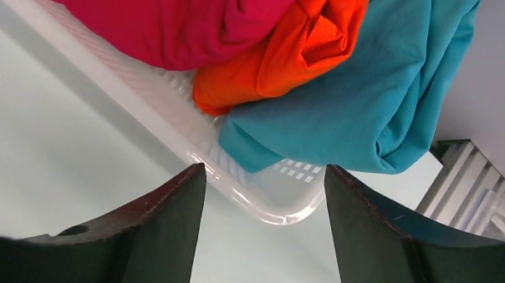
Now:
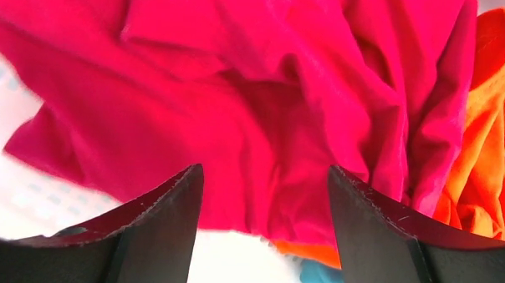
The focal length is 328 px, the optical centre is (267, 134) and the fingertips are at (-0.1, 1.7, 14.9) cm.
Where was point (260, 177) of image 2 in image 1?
[172, 5]
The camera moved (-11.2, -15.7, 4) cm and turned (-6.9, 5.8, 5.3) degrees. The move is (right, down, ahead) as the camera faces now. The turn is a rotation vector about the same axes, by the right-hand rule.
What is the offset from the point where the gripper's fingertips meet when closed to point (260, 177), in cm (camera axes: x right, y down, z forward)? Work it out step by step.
Match in image 1: (172, 5)
Lens distortion: small
With the camera's turn undone = (172, 5) rotated by (6.9, -5.8, -5.3) degrees = (113, -37)
Parallax in y = -37 − 177 = -214 px
Pixels from centre = -37 − 134 = -171 px
Depth = (focal length × move down − pixels from centre × move ahead) ÷ parallax = (328 × (-15.7) − (-171) × 4) ÷ (-214) = (-5149.6 − (-684)) ÷ (-214) = -4465.6 ÷ (-214) = 20.9 cm
Right of the camera = (x − centre x) × depth ÷ focal length = (260 − 267) × 20.9 ÷ 328 = -0.4 cm
Down from the camera = (y − centre y) × depth ÷ focal length = (177 − 134) × 20.9 ÷ 328 = 2.7 cm
Offset = (right, down, depth) − fingertips = (-0.4, 2.7, 20.9) − (-0.1, 1.7, 14.9) = (-0.3, 1.0, 6.0) cm
Is that point where the fingertips would close? no
